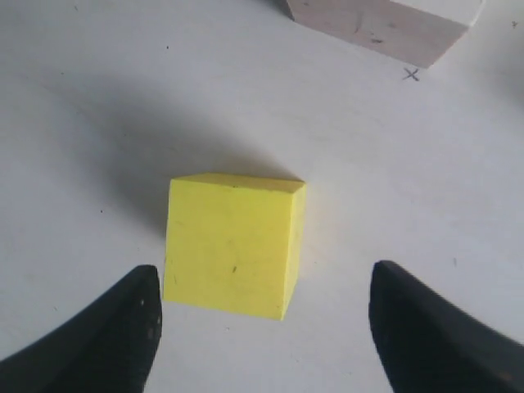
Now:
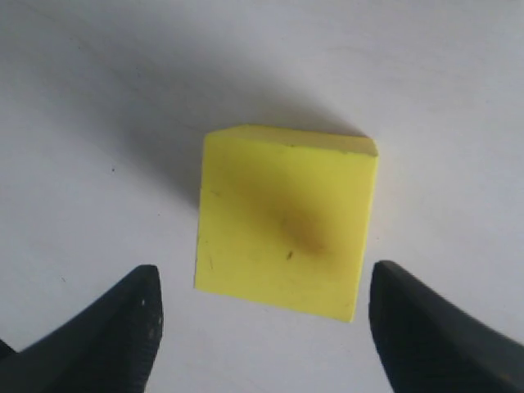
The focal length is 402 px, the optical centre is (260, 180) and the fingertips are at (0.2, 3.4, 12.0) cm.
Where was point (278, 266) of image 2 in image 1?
[226, 278]
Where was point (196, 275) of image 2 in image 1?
[163, 288]
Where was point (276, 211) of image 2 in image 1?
[224, 236]
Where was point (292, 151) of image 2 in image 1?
[235, 190]
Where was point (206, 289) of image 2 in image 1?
[172, 299]
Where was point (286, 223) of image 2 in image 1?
[231, 244]
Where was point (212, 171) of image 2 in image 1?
[175, 205]
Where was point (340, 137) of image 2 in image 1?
[278, 180]
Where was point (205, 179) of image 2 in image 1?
[171, 212]
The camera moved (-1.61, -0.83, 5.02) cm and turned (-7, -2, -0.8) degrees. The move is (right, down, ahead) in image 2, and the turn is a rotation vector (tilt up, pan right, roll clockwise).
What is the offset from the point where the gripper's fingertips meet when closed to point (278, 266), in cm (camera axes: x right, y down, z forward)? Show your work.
Match in image 1: (226, 278)
Lens distortion: small
With the camera's turn undone = (226, 278) rotated by (7, 2, 0.8) degrees = (240, 227)
Shift in y = 227 − 266 = -39 px
Pixels from centre = 227 − 180 = 47 px
Depth = (focal length × move down − pixels from centre × move ahead) / shift = (402 × (-0.83) − 47 × 5.02) / (-39) = (-333.66 − 235.94) / (-39) = -569.6 / (-39) = 14.6 cm
Right of the camera = (x − centre x) × depth / focal length = (278 − 260) × 14.6 / 402 = 0.7 cm
Down from the camera = (y − centre y) × depth / focal length = (266 − 180) × 14.6 / 402 = 3.1 cm
Offset = (right, down, depth) − fingertips = (0.7, 3.1, 14.6) − (0.2, 3.4, 12.0) = (0.5, -0.3, 2.6) cm
Between the fingers? no
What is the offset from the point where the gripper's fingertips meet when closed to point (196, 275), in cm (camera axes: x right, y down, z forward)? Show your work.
Match in image 1: (163, 288)
Lens distortion: small
With the camera's turn undone = (163, 288) rotated by (7, 2, 0.8) degrees = (179, 235)
Shift in y = 235 − 275 = -40 px
Pixels from centre = 235 − 180 = 55 px
Depth = (focal length × move down − pixels from centre × move ahead) / shift = (402 × (-0.83) − 55 × 5.02) / (-40) = (-333.66 − 276.1) / (-40) = -609.76 / (-40) = 15.2 cm
Right of the camera = (x − centre x) × depth / focal length = (196 − 260) × 15.2 / 402 = -2.4 cm
Down from the camera = (y − centre y) × depth / focal length = (275 − 180) × 15.2 / 402 = 3.6 cm
Offset = (right, down, depth) − fingertips = (-2.4, 3.6, 15.2) − (0.2, 3.4, 12.0) = (-2.6, 0.2, 3.2) cm
Between the fingers? no
